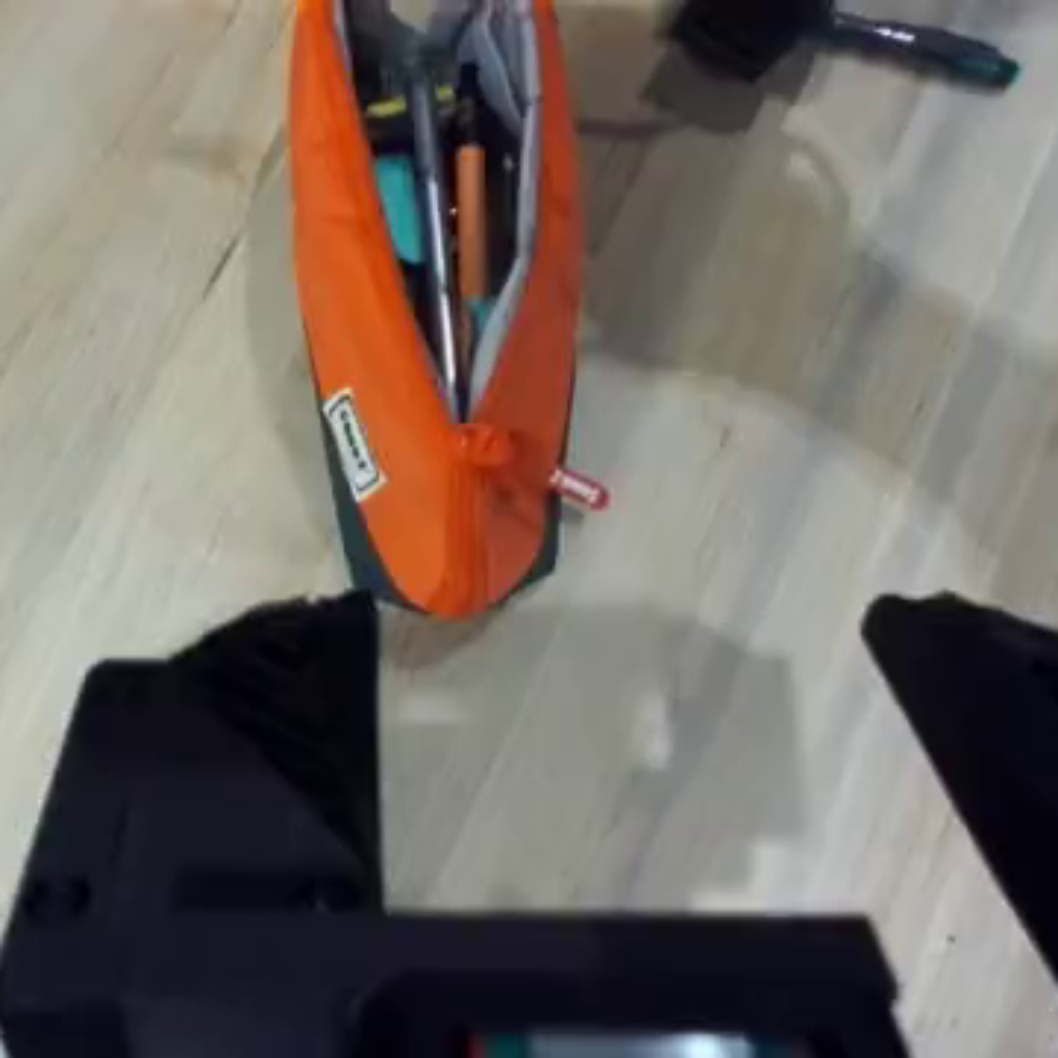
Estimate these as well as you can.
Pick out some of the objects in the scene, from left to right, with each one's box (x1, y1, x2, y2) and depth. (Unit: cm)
1. orange pencil case: [288, 0, 605, 617]; 33.6 cm
2. silver pen: [406, 56, 470, 420]; 41.2 cm

